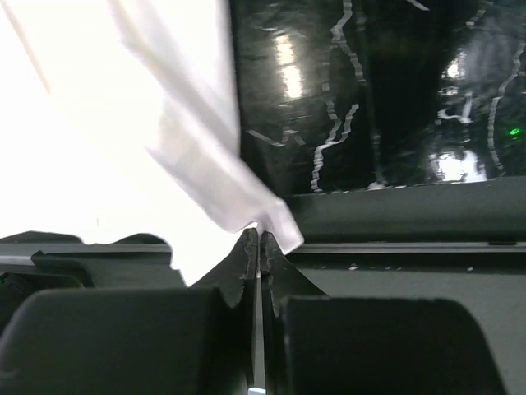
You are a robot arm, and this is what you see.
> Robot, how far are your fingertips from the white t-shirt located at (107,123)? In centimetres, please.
10.0 cm.
